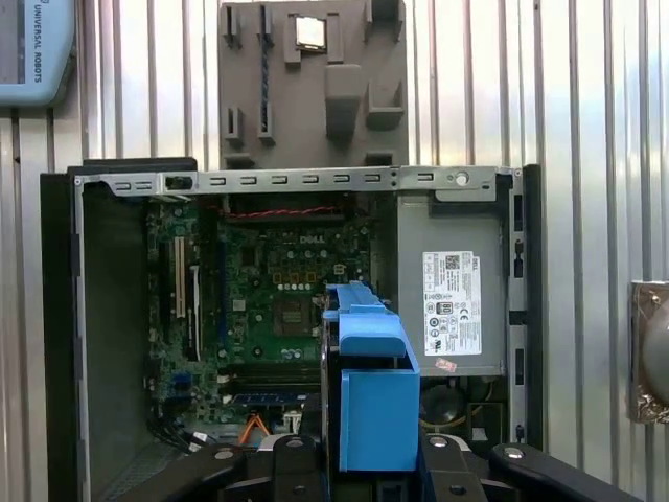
### I need the actual distance from the motherboard near 282,302 to the spot at 269,43, not the on-screen one. In inches, please.
11.2 in

### From this vantage point, how far off is the grey power supply near 461,302, in inches?
12.2 in

### Estimate the real-world distance between the grey power supply near 461,302 and the blue carrier near 370,404. In inches, please.
8.7 in

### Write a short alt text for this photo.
A gripper holds a blue part over an open desktop computer case lying on a ribbed metal surface.

### Work out how far the motherboard near 282,302 is from the camera's viewpoint. In inches, please.
17.7 in

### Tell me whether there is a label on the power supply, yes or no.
Yes, a white label is stuck on the power supply.

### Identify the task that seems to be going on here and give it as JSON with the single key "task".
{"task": "taking apart or assembling a desktop computer"}

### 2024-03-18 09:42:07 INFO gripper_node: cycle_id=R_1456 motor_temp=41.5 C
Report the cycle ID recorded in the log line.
The cycle ID recorded is R_1456.

